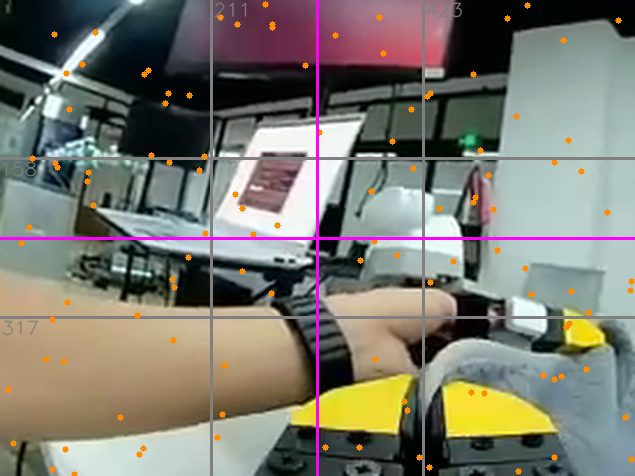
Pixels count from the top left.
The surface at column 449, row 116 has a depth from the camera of 4086 millimetres.
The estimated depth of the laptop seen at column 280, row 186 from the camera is 837 millimetres.
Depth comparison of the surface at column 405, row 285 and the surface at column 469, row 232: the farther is the surface at column 469, row 232.
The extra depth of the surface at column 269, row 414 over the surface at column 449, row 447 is 352 millimetres.
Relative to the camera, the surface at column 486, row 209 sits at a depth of 2814 millimetres.
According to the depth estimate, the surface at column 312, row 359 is 241 millimetres from the camera.
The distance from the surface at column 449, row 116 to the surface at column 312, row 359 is 4169 millimetres.
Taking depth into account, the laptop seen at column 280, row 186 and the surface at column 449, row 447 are 769 millimetres apart.
